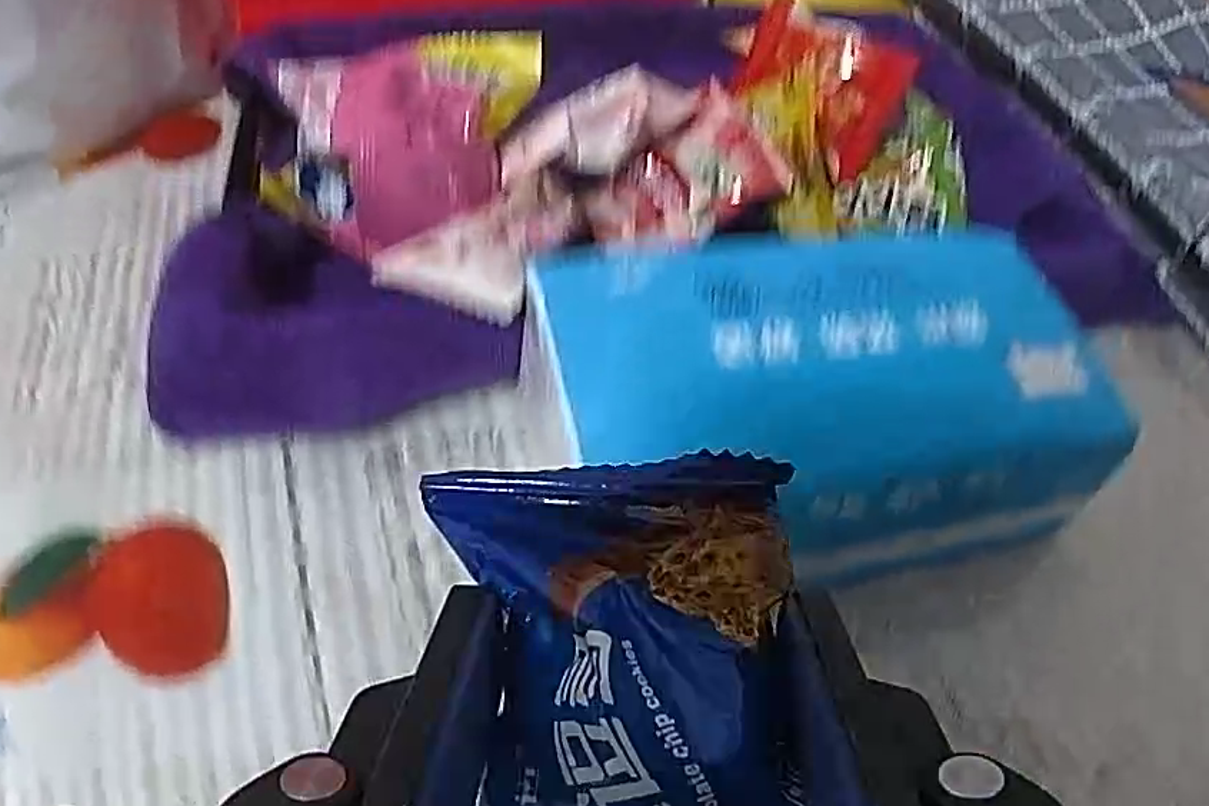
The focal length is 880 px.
Prompt: If the image is given a quarter turn clockwise, would the blue tissue pack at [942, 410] end up above or below the blue snack packet at [640, 728]?
Response: below

Prompt: Which way, left or right, should you tell someone standing in front of the camera and facing it to turn so the blue tissue pack is straight ahead?
Response: left

Prompt: Suppose the image is a map with north at the bottom. Is the blue tissue pack north of the blue snack packet at [640, 728]?
Response: no

